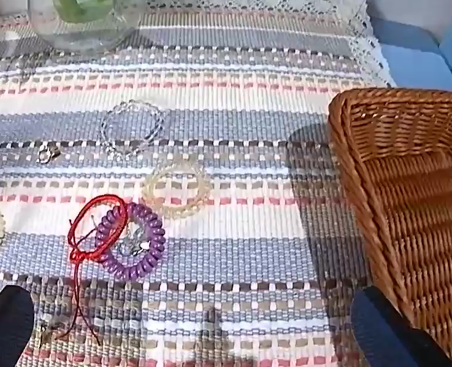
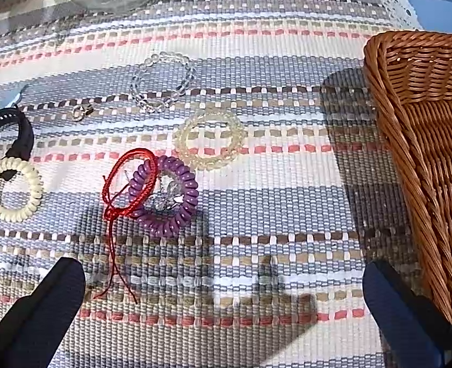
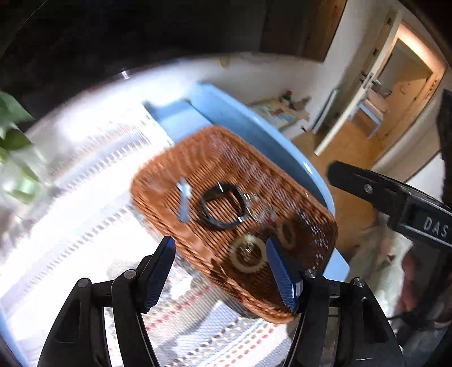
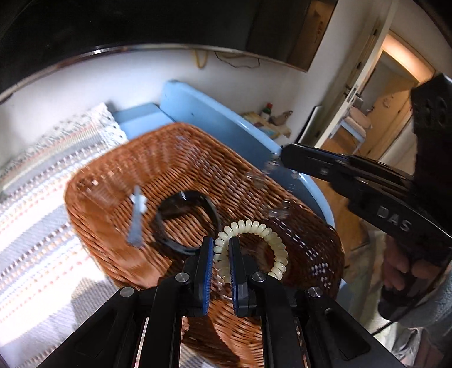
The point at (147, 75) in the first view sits 357 millimetres from the camera.
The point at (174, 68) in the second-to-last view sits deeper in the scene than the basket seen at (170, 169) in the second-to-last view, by 64 millimetres.
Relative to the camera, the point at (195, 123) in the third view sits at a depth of 382 millimetres.
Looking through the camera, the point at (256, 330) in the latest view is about 142 millimetres away.
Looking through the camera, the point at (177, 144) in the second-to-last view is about 258 millimetres away.
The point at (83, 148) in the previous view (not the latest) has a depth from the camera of 297 millimetres.
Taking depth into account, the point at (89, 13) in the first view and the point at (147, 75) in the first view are 90 millimetres apart.
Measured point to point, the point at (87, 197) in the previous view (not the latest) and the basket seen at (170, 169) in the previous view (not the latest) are 180 millimetres apart.
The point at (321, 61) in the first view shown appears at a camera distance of 383 millimetres.
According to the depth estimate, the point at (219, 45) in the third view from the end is 286 millimetres from the camera.
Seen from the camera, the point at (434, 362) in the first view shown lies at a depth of 71 millimetres.
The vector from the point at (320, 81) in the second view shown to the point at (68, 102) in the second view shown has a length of 228 millimetres.
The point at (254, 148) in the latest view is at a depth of 254 millimetres.
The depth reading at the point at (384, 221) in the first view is 214 millimetres.
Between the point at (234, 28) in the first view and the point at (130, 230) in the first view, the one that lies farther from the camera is the point at (234, 28) in the first view.
